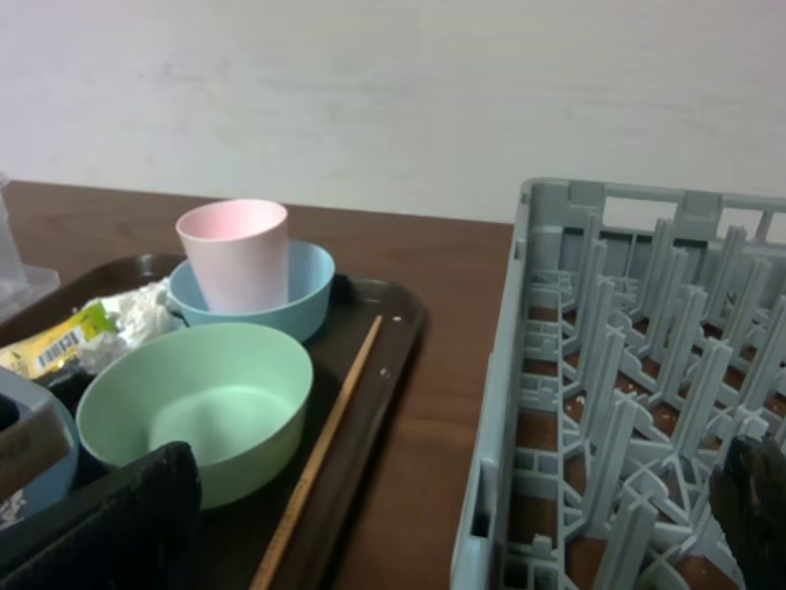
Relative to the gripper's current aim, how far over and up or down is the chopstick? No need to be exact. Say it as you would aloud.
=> Eight centimetres to the left and fifteen centimetres down
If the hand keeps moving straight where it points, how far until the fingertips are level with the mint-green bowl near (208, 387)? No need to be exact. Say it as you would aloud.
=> Twenty-one centimetres
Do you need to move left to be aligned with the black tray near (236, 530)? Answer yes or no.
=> Yes
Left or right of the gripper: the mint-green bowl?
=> Left
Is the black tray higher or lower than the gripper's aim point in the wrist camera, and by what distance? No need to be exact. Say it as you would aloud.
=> Fifteen centimetres down
